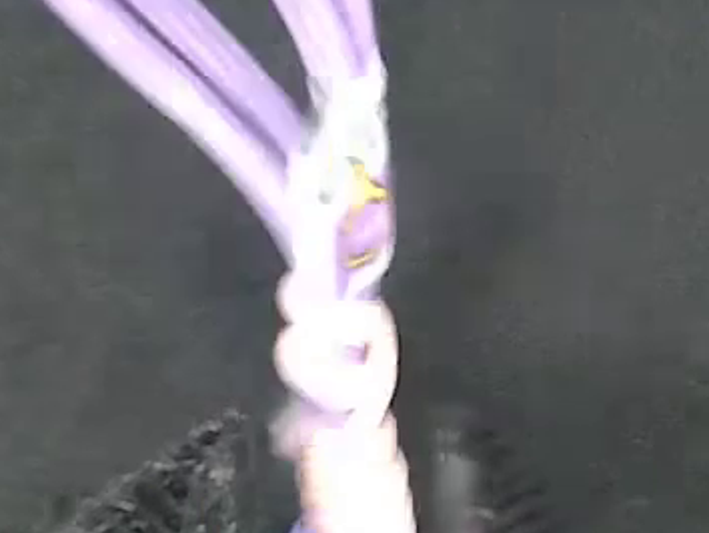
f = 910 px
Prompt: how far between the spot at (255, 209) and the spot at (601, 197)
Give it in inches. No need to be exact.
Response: approximately 3 in

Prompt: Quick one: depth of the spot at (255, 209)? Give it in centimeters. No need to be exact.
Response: approximately 17 cm

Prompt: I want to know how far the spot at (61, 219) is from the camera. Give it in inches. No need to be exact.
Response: approximately 7 in

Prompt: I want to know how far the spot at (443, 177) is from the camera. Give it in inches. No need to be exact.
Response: approximately 7 in

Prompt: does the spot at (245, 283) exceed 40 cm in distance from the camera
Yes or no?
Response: no

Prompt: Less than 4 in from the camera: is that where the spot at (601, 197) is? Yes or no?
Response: no

